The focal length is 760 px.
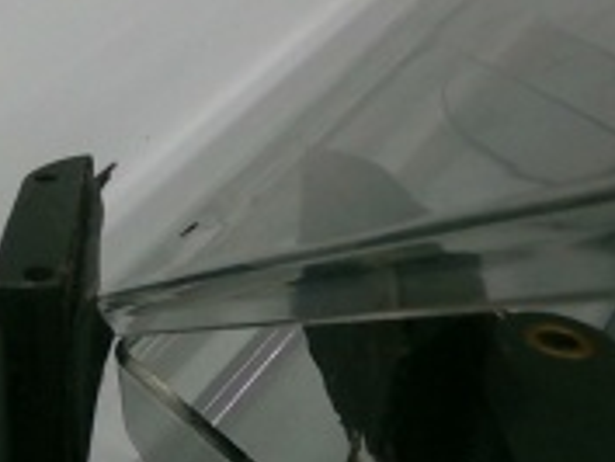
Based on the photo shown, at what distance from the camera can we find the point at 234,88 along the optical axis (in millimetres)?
221

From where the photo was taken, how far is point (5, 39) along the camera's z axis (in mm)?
217

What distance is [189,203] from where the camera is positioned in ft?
0.634

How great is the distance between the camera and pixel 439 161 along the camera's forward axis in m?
0.198

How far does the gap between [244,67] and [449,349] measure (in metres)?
0.168

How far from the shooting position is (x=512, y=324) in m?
0.074

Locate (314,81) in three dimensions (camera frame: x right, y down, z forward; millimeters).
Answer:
(1, -45, 227)

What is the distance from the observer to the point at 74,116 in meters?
0.204

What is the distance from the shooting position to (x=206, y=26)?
0.235m

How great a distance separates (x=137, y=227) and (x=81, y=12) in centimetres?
8.8

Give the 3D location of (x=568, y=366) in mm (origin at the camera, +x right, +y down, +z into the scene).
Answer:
(21, 11, 69)

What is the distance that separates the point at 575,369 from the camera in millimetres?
69

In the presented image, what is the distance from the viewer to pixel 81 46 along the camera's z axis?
8.70 inches

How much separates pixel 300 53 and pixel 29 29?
0.085 meters

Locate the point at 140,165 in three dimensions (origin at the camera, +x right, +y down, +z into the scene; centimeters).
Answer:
(-4.5, -1.8, 19.8)
